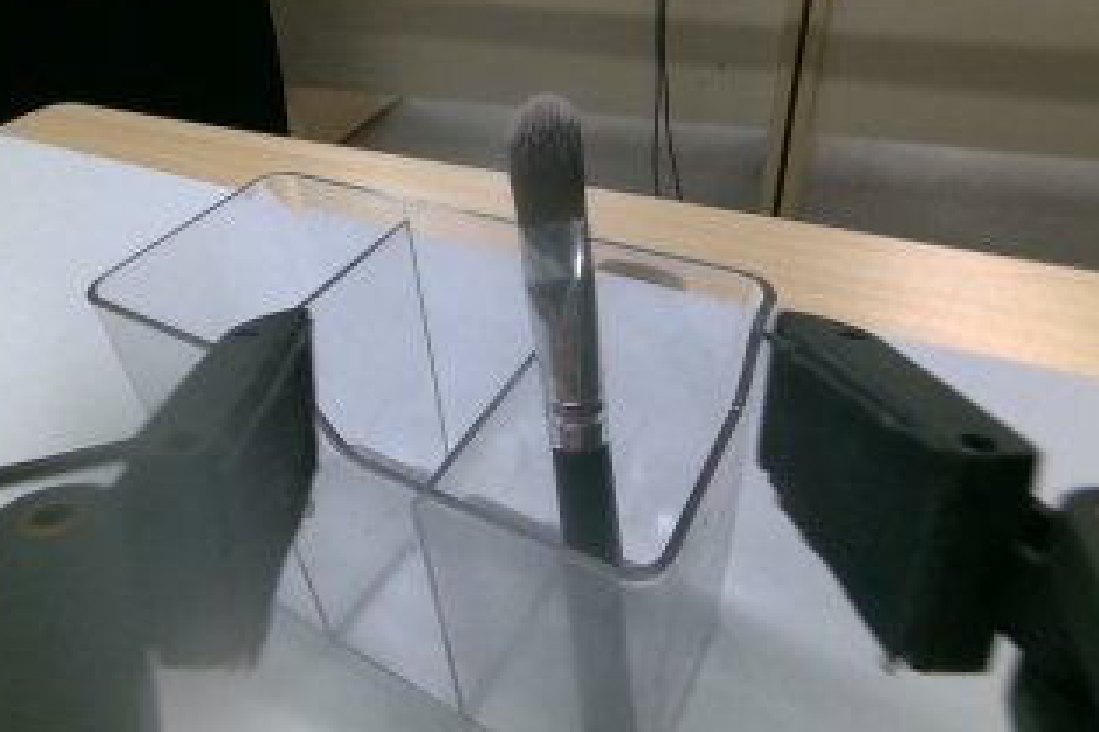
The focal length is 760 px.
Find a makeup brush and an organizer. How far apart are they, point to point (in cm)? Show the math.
Makeup brush: at (547, 155), depth ≈ 14.8 cm
Organizer: at (551, 639), depth ≈ 13.1 cm
Difference across the image ≈ 8.7 cm
Depth difference = 14.8 − 13.1 = 1.7 cm
Total distance = √(difference across the image² + depth difference²) = √(8.7² + 1.7²) = 8.9 cm
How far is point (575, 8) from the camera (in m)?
1.345
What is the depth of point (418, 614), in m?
0.158
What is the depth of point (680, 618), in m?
0.134
